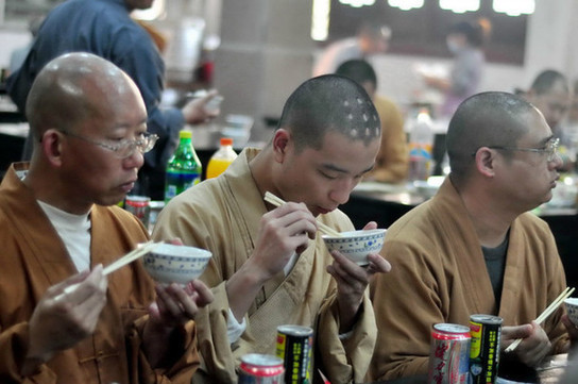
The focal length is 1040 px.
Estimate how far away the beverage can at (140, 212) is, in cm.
365.0
